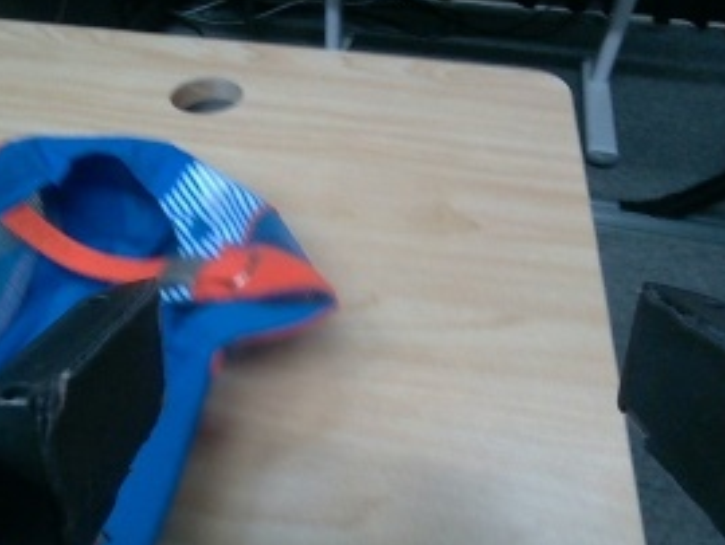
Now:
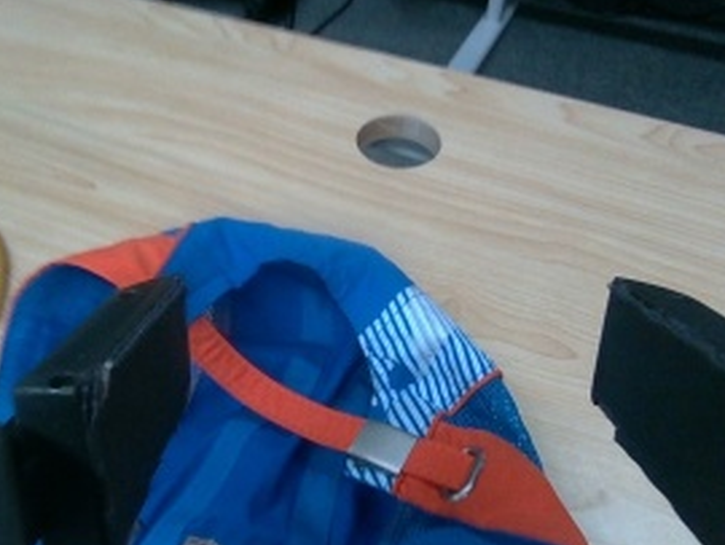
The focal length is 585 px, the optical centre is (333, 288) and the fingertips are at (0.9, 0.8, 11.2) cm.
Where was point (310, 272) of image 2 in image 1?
[116, 162]
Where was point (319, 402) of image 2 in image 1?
[137, 258]
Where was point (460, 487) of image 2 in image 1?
[243, 280]
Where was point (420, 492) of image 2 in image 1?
[213, 289]
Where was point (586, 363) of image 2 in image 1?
[366, 221]
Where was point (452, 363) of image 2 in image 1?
[235, 206]
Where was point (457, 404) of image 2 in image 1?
[243, 236]
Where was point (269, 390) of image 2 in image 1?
[94, 257]
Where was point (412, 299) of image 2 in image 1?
[198, 166]
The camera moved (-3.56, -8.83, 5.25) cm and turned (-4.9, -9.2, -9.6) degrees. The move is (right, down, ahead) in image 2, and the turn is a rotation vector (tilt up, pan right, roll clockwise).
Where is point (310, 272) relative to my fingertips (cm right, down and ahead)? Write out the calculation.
In image 1: (116, 162)
Lens distortion: small
With the camera's turn undone = (116, 162) rotated by (4.9, 9.2, 9.6) degrees = (241, 89)
Shift in y = 89 - 272 = -183 px
Pixels from centre = 89 - 288 = -199 px
Depth = (focal length * move down - pixels from centre * move ahead) / shift = (585 * (-8.83) - (-199) * 5.25) / (-183) = (-5165.55 - (-1044.75)) / (-183) = -4120.8 / (-183) = 22.5 cm
Right of the camera = (x - centre x) * depth / focal length = (310 - 333) * 22.5 / 585 = -0.9 cm
Down from the camera = (y - centre y) * depth / focal length = (272 - 288) * 22.5 / 585 = -0.6 cm
Offset = (right, down, depth) - fingertips = (-0.9, -0.6, 22.5) - (0.9, 0.8, 11.2) = (-1.8, -1.4, 11.3) cm
Between the fingers? no
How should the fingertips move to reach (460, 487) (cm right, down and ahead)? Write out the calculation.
In image 1: (243, 280)
Lens distortion: small
With the camera's turn undone = (243, 280) rotated by (4.9, 9.2, 9.6) degrees = (344, 223)
Shift in y = 223 - 487 = -264 px
Pixels from centre = 223 - 288 = -65 px
Depth = (focal length * move down - pixels from centre * move ahead) / shift = (585 * (-8.83) - (-65) * 5.25) / (-264) = (-5165.55 - (-341.25)) / (-264) = -4824.3 / (-264) = 18.3 cm
Right of the camera = (x - centre x) * depth / focal length = (460 - 333) * 18.3 / 585 = 4.0 cm
Down from the camera = (y - centre y) * depth / focal length = (487 - 288) * 18.3 / 585 = 6.2 cm
Offset = (right, down, depth) - fingertips = (4.0, 6.2, 18.3) - (0.9, 0.8, 11.2) = (3.1, 5.4, 7.1) cm
Between the fingers? no
